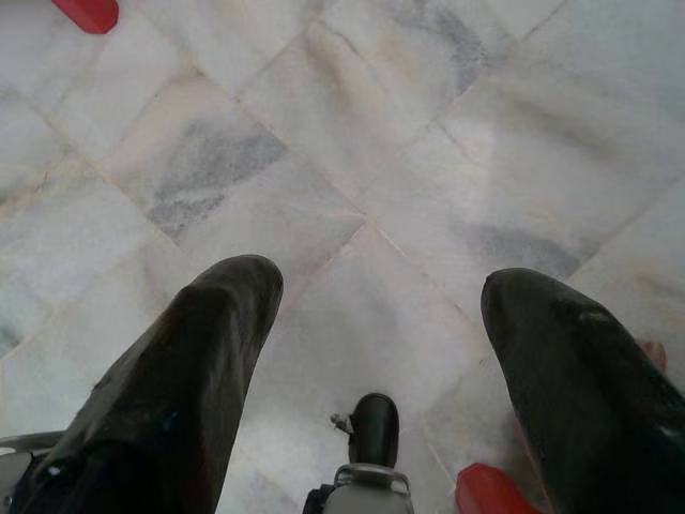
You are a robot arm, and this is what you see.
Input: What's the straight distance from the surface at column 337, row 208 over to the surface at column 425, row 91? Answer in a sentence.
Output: The distance of the surface at column 337, row 208 from the surface at column 425, row 91 is about 242 mm.
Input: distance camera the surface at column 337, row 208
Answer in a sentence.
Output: Along the camera's viewing axis, the surface at column 337, row 208 is 690 mm out.
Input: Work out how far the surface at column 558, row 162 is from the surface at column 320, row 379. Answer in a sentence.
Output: The surface at column 558, row 162 and the surface at column 320, row 379 are 503 mm apart.
